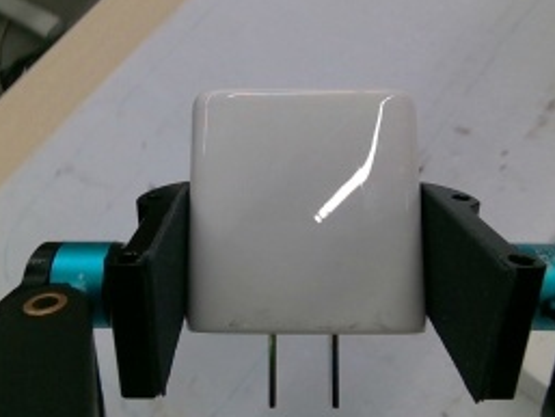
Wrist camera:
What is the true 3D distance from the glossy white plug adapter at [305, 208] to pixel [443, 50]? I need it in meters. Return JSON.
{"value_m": 0.220}
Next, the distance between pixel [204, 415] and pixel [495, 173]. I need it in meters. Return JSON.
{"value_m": 0.180}
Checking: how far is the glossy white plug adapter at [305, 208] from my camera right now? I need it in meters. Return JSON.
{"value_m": 0.088}
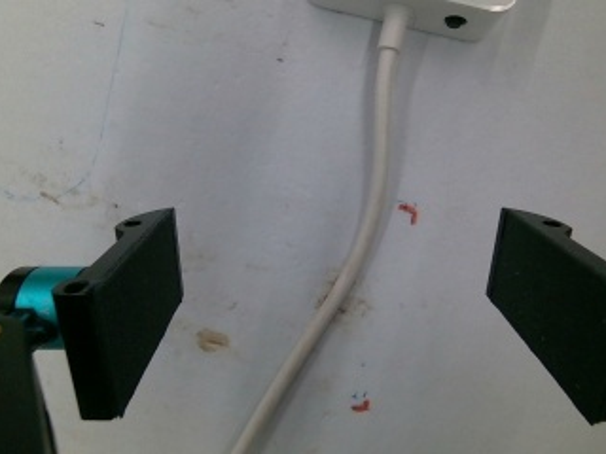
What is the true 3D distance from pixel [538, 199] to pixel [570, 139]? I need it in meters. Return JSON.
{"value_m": 0.031}
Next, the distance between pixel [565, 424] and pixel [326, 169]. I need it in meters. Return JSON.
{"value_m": 0.165}
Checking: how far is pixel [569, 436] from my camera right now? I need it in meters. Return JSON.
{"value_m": 0.194}
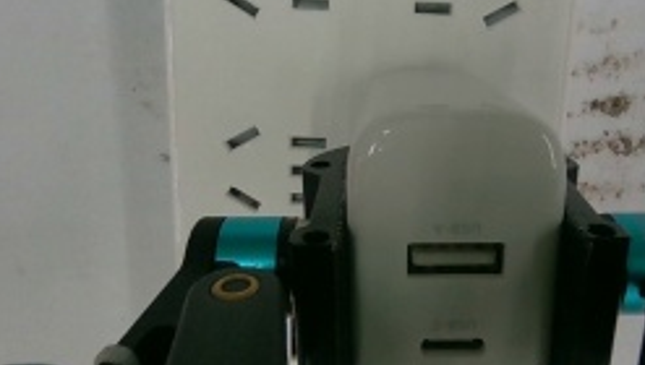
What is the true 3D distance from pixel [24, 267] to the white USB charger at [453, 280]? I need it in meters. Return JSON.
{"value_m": 0.135}
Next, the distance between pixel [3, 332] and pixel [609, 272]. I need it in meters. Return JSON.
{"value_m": 0.168}
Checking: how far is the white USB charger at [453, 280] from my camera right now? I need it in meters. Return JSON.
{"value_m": 0.082}
